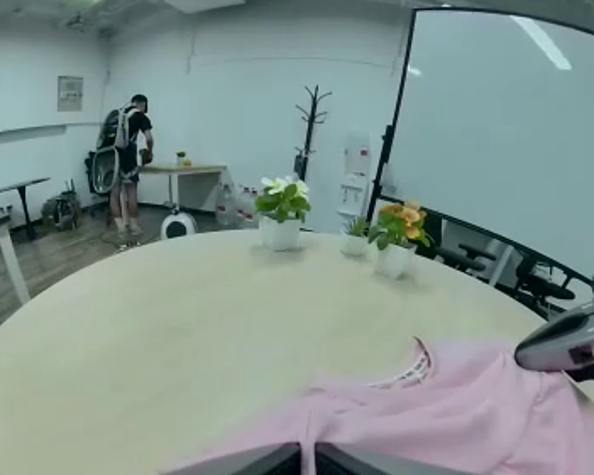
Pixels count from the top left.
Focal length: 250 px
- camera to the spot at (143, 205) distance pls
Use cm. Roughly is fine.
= 411
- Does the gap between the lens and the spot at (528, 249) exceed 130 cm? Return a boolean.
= False
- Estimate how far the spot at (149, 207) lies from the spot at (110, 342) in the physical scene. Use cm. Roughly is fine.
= 448
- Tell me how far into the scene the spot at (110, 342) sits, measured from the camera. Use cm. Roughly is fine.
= 22
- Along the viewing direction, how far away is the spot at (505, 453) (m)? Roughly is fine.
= 0.12
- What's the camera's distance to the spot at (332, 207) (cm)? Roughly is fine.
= 308
